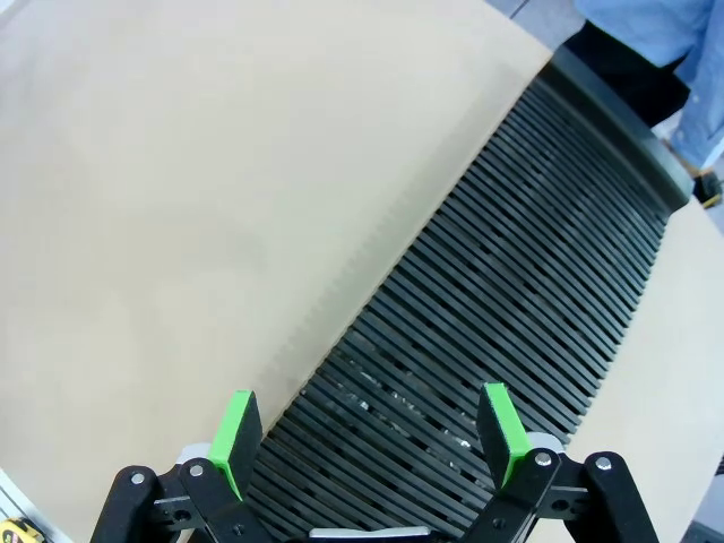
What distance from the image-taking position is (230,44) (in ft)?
0.919

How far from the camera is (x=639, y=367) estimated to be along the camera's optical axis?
0.944 feet

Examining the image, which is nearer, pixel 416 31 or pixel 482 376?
pixel 482 376

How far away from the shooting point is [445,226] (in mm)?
260

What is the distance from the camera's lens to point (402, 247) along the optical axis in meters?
0.275

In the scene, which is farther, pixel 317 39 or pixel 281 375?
pixel 317 39

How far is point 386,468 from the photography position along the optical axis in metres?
0.230

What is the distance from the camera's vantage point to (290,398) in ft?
0.812

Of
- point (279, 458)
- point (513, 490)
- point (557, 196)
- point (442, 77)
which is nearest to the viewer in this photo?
point (513, 490)

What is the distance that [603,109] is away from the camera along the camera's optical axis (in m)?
0.274

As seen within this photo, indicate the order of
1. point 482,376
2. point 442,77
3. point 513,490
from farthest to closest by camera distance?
1. point 442,77
2. point 482,376
3. point 513,490

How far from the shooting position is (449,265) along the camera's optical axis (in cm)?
25.9

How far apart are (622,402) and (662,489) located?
0.123 meters

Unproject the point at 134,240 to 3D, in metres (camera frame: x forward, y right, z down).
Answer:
(0.247, -0.156, -0.028)

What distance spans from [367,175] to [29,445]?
323 millimetres

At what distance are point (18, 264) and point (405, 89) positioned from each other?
33.0 centimetres

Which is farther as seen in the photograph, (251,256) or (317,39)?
(317,39)

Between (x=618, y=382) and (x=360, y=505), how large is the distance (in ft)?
0.735

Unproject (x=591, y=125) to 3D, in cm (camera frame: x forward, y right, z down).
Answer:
(29.2, 19.4, -13.3)

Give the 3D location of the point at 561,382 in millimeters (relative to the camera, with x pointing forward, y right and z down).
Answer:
(257, 140, 71)

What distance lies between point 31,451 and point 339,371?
24.4cm

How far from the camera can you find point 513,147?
0.278 metres

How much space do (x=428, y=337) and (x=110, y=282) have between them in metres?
0.214
